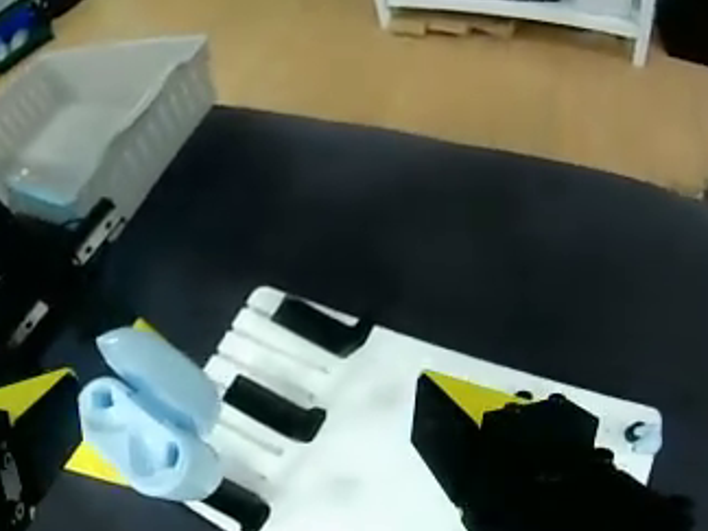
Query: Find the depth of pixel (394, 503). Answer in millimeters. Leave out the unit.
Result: 239
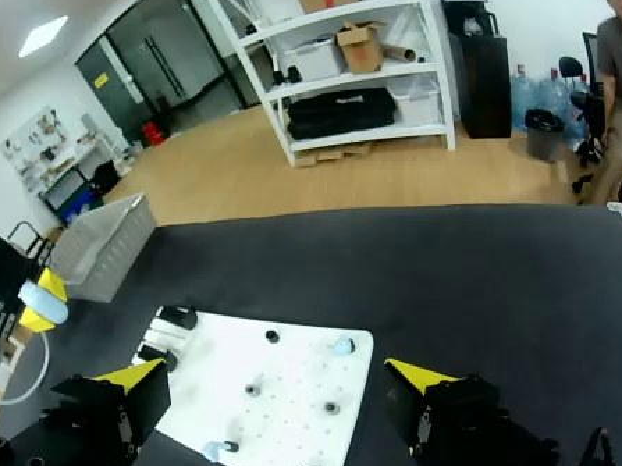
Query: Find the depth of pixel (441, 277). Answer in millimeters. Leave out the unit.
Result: 289
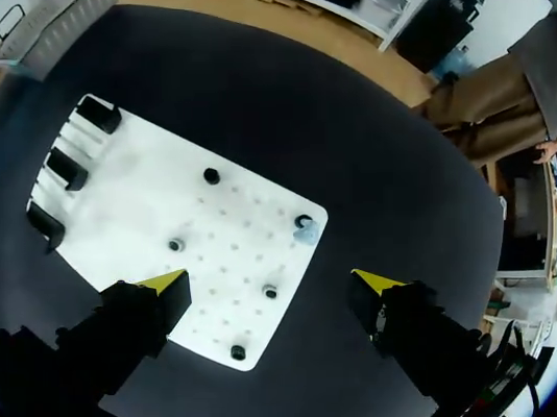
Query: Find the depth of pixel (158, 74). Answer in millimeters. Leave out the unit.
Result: 180
